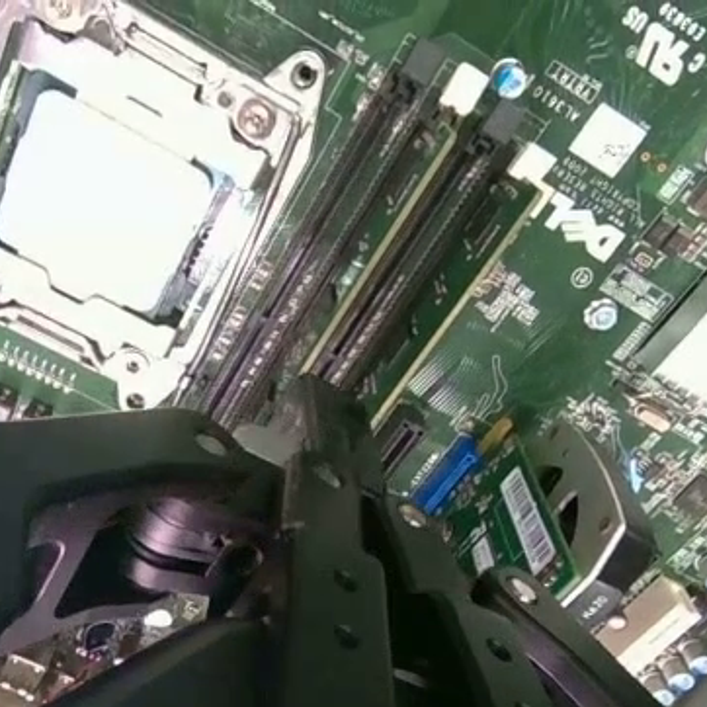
Looking at the picture, what's the actual width of the silver processor? ~45 millimeters.
Could you tell me how far apart the silver processor at (104, 196) and the ram at (420, 247) really are? ~76 millimeters.
Can you tell how far the silver processor is from the camera? ~181 millimeters.
